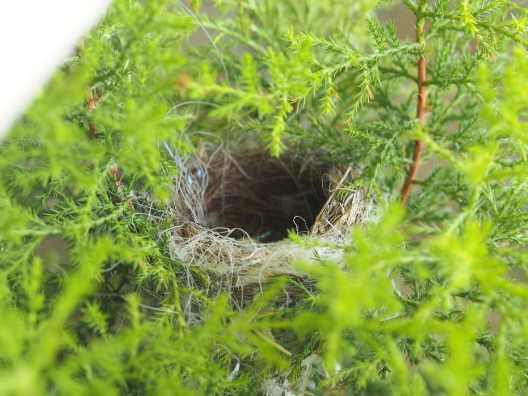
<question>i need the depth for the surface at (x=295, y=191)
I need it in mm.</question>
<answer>344 mm</answer>
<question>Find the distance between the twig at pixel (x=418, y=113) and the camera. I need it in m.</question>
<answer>0.280 m</answer>
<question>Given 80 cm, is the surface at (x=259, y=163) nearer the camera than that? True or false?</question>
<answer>true</answer>
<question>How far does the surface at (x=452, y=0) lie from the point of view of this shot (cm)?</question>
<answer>26.1 cm</answer>
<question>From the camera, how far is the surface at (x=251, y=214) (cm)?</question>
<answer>35.7 cm</answer>
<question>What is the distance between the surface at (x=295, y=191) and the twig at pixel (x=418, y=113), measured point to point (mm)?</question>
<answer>87 mm</answer>
